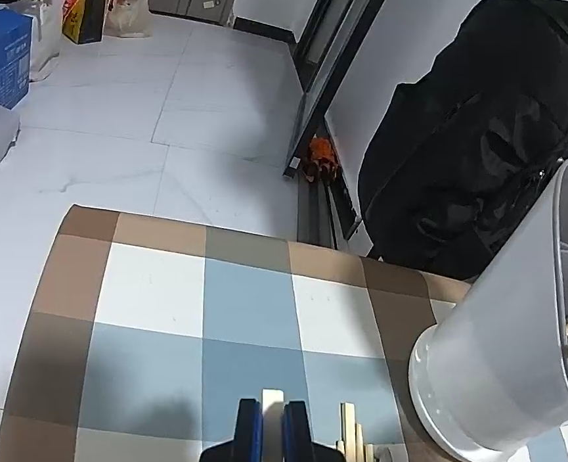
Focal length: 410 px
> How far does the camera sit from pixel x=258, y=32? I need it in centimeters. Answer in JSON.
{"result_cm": 217.4}
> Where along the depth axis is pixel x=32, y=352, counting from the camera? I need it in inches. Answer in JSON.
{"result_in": 6.8}
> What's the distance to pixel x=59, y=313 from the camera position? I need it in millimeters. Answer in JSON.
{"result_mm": 196}
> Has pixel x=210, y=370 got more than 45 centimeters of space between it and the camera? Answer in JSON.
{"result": false}
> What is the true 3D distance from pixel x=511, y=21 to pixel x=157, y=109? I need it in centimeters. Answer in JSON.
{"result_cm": 105.0}
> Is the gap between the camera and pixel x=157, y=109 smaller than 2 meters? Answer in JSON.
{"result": true}
